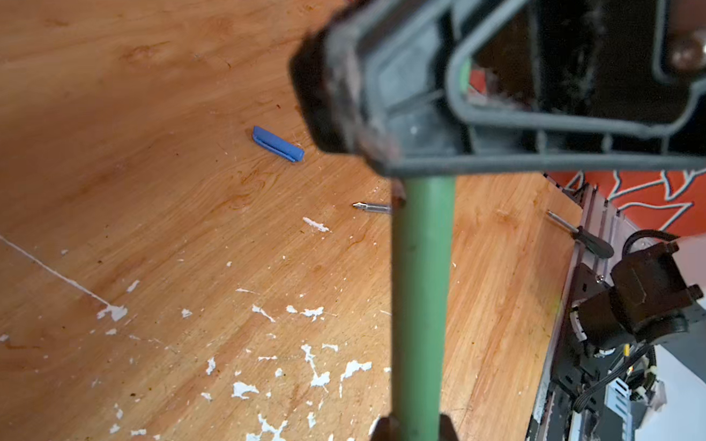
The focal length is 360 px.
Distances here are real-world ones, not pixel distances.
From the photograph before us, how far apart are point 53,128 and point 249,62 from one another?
0.214 metres

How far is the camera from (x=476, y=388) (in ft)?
1.141

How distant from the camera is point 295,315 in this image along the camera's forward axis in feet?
1.104

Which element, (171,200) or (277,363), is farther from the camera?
(171,200)

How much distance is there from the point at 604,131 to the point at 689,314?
40.1 cm

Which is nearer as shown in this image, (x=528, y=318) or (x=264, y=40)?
(x=528, y=318)

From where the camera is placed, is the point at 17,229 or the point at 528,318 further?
the point at 528,318

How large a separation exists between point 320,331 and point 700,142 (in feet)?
1.008

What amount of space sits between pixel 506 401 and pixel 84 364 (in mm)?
356

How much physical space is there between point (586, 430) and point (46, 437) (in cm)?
46.4

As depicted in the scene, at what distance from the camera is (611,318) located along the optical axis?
37.5 centimetres

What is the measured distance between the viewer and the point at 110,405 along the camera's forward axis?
0.270 metres

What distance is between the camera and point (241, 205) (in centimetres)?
37.9

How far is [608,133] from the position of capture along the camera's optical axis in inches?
2.33

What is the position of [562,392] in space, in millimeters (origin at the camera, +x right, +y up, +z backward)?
(241, -185, -377)

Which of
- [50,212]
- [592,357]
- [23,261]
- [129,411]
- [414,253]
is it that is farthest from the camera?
[592,357]

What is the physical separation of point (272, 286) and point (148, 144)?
0.177m

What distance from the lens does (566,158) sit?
59 mm

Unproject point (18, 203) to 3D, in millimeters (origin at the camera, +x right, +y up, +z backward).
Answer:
(-249, 11, -323)

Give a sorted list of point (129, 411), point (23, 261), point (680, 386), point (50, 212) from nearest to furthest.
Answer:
point (129, 411) → point (23, 261) → point (50, 212) → point (680, 386)

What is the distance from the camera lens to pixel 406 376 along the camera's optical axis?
71mm

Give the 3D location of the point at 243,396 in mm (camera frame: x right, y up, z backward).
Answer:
(-80, -126, -292)

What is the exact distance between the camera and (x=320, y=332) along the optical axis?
0.335 metres
